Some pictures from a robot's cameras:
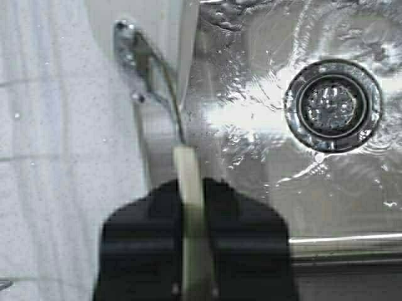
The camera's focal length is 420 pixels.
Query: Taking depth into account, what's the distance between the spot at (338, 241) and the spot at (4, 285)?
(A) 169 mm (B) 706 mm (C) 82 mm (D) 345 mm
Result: D
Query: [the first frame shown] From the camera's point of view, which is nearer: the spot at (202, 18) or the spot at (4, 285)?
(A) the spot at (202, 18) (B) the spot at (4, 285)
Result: B
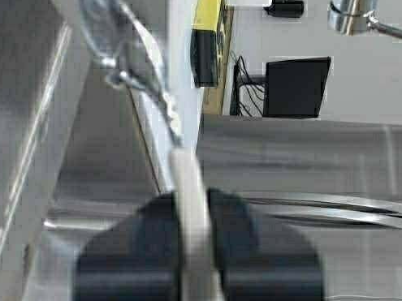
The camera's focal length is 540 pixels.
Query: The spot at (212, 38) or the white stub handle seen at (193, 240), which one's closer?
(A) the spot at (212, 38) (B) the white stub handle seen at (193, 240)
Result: B
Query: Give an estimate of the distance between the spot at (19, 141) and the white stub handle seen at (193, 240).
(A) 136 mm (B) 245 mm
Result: B
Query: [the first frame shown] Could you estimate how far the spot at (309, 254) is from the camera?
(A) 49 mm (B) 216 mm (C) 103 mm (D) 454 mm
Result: D
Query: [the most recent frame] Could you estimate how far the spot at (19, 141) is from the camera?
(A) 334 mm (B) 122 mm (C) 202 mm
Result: A
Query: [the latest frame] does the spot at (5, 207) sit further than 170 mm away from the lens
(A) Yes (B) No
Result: A
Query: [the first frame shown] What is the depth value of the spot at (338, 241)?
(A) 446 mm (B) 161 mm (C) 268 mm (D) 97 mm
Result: A
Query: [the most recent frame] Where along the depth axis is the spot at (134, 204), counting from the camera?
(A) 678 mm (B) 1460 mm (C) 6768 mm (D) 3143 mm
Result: A
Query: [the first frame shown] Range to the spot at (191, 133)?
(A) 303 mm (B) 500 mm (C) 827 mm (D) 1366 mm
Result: B
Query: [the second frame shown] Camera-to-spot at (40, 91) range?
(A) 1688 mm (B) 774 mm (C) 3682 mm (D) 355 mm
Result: D
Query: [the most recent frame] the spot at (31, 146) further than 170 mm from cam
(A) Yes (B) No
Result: A
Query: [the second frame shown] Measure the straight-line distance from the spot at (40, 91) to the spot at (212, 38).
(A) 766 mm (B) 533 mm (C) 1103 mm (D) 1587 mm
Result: B
